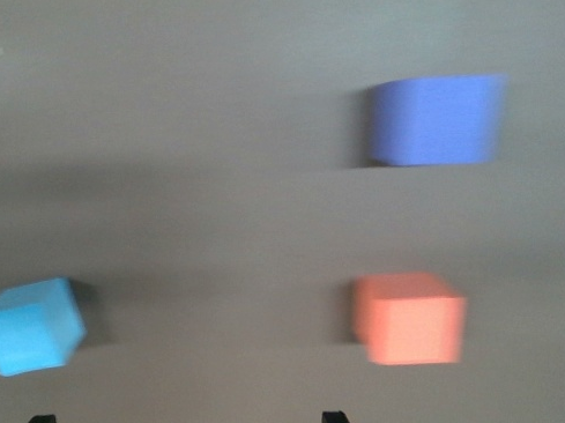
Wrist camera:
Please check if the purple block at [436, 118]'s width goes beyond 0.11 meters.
Nope
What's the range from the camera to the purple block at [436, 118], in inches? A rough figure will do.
12 inches
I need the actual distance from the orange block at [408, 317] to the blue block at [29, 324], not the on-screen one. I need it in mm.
313 millimeters
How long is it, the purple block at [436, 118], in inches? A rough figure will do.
4 inches
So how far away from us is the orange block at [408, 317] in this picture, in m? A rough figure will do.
0.37 meters
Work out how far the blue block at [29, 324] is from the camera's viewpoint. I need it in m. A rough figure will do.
0.37 meters
